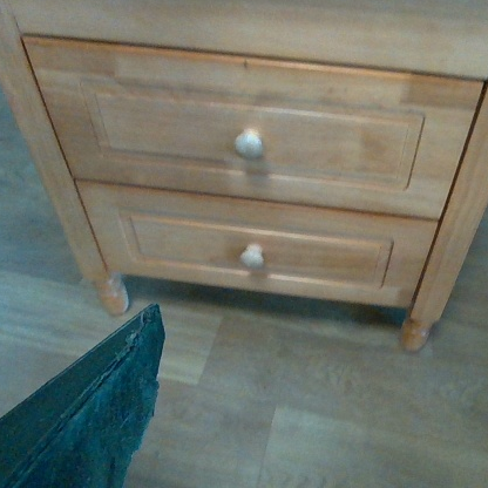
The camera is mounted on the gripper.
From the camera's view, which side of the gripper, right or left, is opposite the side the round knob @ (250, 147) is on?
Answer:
right
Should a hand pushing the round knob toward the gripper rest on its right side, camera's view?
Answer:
no
